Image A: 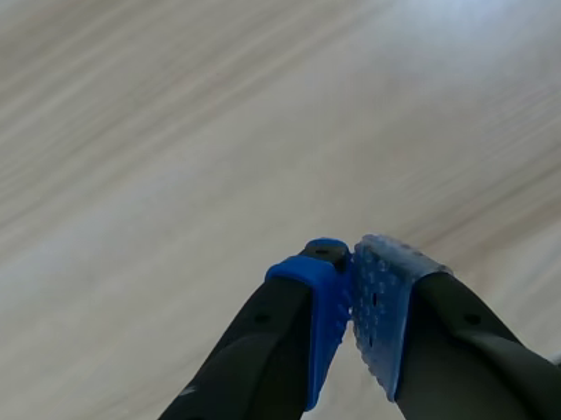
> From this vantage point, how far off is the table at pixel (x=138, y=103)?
0.20 metres
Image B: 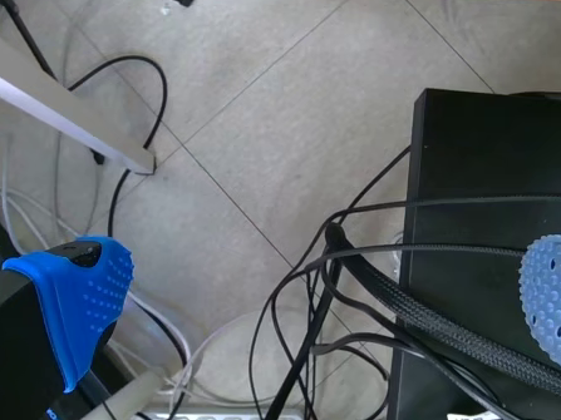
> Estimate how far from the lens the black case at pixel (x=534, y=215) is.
0.32 metres
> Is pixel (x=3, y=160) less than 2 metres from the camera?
Yes
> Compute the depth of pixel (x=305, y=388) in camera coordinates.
0.77 metres
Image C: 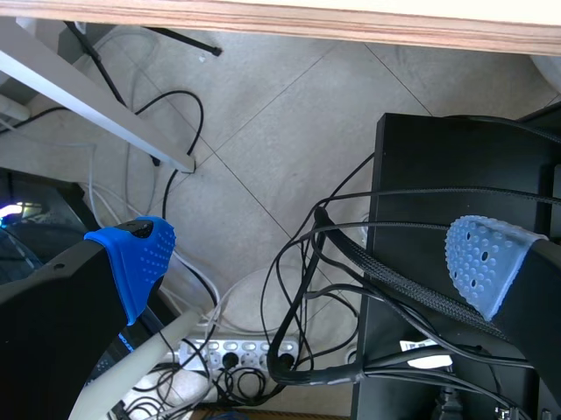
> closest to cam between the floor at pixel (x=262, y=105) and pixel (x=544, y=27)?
Pixel (x=544, y=27)
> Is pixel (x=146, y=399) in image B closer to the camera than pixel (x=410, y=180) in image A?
No
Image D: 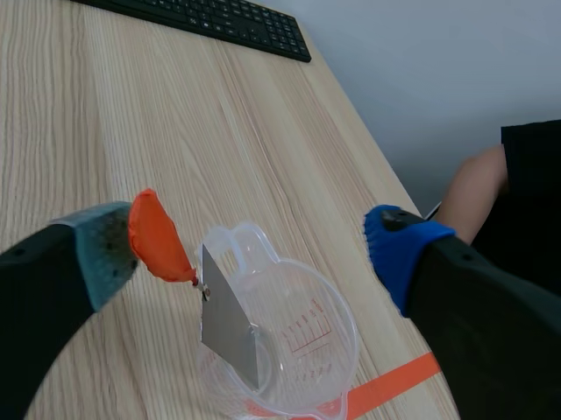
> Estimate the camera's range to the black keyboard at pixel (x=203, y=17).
0.50 metres
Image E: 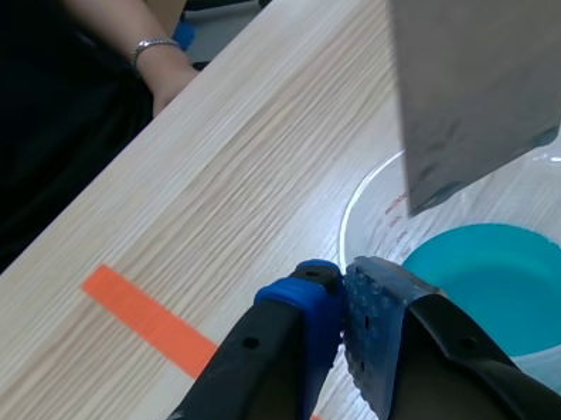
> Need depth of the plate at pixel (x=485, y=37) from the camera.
0.10 metres
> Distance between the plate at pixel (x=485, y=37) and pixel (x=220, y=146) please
0.28 metres
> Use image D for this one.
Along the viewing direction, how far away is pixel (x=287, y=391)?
0.27 metres
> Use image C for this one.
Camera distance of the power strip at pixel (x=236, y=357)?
0.79 metres
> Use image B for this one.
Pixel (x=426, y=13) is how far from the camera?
0.84 metres
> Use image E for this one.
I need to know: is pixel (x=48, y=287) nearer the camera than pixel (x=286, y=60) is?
Yes
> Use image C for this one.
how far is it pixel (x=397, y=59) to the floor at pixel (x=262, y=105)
0.34 metres
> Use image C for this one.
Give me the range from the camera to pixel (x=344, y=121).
0.82 metres
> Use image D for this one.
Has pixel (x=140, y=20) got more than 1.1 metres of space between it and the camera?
No
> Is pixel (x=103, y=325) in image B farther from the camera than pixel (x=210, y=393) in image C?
No
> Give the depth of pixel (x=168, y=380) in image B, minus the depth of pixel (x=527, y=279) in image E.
0.56 metres
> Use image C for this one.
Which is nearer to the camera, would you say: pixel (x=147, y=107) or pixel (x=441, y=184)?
Pixel (x=441, y=184)
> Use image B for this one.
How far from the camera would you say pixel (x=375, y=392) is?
0.78 metres
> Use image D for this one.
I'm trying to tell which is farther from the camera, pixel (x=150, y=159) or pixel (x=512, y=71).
Pixel (x=512, y=71)
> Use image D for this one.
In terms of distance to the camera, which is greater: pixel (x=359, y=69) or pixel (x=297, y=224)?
Pixel (x=359, y=69)
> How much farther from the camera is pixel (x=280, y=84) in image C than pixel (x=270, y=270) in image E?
0.53 metres
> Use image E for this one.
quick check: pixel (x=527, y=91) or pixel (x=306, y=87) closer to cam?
Pixel (x=527, y=91)
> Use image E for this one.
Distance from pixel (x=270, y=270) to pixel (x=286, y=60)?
0.18 metres
